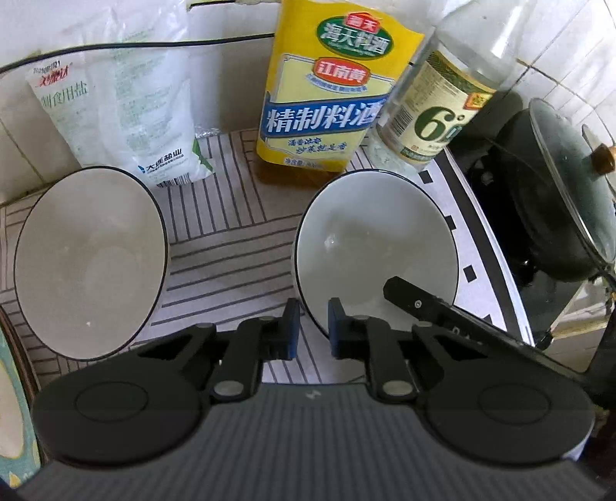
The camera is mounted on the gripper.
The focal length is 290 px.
What's the depth to the surface at x=428, y=17? Round it. Reply in plain English.
The camera sees the surface at x=428, y=17 at a depth of 11 cm.
Checking: how far is the surface at x=119, y=40 from my camera right now? Round it. Reply in plain English.
The picture puts the surface at x=119, y=40 at a depth of 10 cm.
Of the two, the surface at x=523, y=289 and the surface at x=262, y=62, which one is farther back? Reply in plain English.
Given the surface at x=523, y=289 and the surface at x=262, y=62, the farther one from the lens is the surface at x=523, y=289.
Let me check the distance from the surface at x=125, y=262 to the surface at x=262, y=62. Round it. Reply in plain English.
The distance from the surface at x=125, y=262 to the surface at x=262, y=62 is 18 cm.
Looking at this photo, what's the depth of the surface at x=125, y=262? Round it. Reply in plain English.
The picture puts the surface at x=125, y=262 at a depth of 18 cm.
